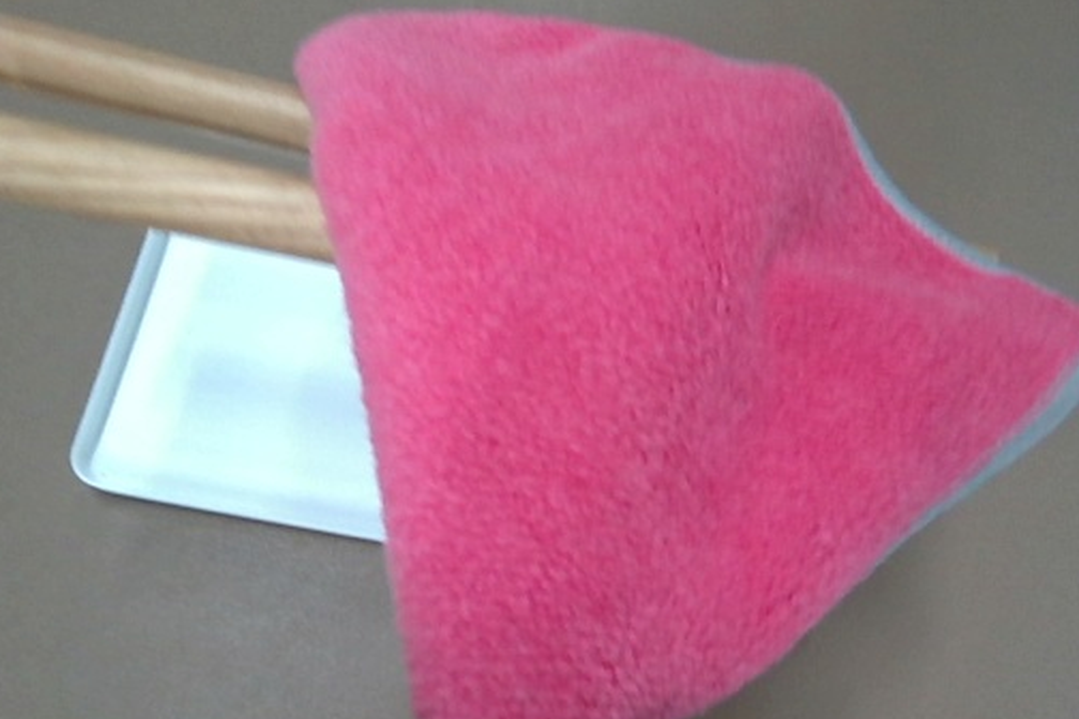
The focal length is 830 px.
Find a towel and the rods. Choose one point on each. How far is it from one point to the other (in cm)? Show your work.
Towel: at (675, 456), depth ≈ 13.0 cm
Rods: at (99, 159), depth ≈ 13.6 cm
Offset in the image plane ≈ 10.6 cm
Depth offset = 13.6 − 13.0 = 0.6 cm
Total distance = √(offset in the image plane² + depth offset²) = √(10.6² + 0.6²) = 10.6 cm
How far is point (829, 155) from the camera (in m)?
0.166
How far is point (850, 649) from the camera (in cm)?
27.0
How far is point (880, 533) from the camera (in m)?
0.138
